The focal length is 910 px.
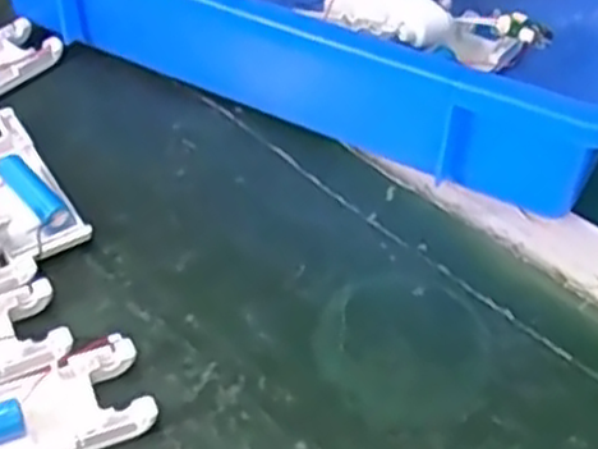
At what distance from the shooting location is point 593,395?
371 millimetres

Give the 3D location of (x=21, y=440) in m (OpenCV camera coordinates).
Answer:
(-0.105, 0.082, 0.344)

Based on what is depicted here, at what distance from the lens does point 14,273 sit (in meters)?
0.384

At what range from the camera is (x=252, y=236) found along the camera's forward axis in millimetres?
426

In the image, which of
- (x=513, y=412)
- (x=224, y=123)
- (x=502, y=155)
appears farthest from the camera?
(x=224, y=123)

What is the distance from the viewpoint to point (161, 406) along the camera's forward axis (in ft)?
1.171

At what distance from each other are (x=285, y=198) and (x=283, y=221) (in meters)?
0.015

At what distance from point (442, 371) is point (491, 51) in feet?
0.658

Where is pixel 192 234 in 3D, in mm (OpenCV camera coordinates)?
(-50, 5, 425)

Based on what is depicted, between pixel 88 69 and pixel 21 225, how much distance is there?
12.3 cm

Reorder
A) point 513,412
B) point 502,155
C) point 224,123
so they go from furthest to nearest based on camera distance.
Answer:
point 224,123 > point 502,155 > point 513,412

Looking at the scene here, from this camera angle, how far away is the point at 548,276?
0.405 metres

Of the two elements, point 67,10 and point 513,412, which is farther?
point 67,10

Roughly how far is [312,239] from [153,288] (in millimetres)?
76

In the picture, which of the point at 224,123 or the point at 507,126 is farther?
the point at 224,123

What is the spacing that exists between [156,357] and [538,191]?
0.183m

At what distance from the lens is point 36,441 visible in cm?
34.6

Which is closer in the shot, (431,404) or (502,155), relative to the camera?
(431,404)

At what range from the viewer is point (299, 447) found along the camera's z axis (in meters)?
0.350

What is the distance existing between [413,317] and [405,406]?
1.79 inches

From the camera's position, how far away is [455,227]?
0.428 meters

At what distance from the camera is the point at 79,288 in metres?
0.398

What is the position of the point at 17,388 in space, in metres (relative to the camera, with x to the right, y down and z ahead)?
(-0.111, 0.064, 0.357)
